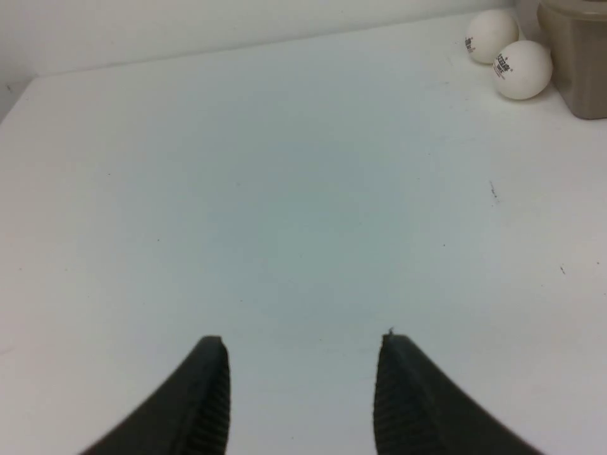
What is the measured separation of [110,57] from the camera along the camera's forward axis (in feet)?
1.860

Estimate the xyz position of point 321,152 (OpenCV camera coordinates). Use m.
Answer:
(0.013, -0.054, 0.410)

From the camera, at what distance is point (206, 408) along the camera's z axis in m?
0.091

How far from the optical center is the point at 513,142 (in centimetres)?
39.0

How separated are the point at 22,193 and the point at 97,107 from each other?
0.124 metres

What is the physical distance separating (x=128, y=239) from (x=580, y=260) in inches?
10.36

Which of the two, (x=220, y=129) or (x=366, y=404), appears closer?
(x=366, y=404)

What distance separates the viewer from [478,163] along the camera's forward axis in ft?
1.241

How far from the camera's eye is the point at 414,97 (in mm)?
455

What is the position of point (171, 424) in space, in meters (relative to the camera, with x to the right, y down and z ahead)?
(-0.019, 0.028, 0.080)

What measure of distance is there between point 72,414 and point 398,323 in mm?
163

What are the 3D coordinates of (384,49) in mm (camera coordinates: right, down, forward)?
(74, -162, 524)

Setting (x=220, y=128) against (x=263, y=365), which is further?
(x=220, y=128)

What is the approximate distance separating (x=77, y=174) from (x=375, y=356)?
0.907 ft

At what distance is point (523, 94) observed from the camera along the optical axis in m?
0.418

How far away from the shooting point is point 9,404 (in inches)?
10.90

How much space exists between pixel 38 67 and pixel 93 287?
1.111 ft

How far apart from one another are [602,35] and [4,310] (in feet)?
1.250

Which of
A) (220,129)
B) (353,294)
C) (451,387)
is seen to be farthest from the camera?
(220,129)

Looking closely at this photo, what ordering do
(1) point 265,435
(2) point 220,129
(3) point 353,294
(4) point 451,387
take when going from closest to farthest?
(4) point 451,387 < (1) point 265,435 < (3) point 353,294 < (2) point 220,129

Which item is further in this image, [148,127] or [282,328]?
[148,127]

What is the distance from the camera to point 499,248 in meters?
0.317

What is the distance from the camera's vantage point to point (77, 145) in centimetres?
46.1
